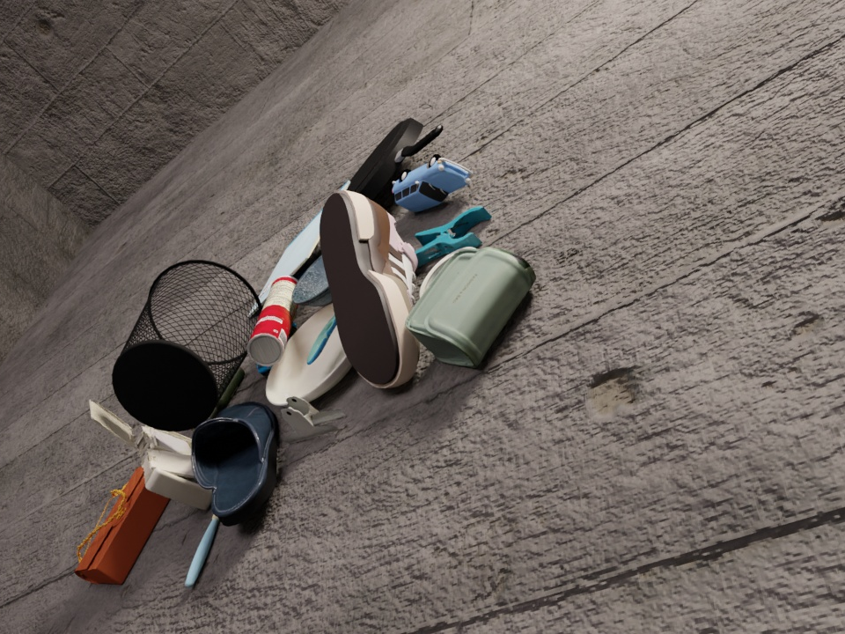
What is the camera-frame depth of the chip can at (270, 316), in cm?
119.5
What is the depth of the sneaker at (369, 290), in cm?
100.9
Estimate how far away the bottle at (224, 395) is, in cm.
125.4
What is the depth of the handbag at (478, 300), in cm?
87.4
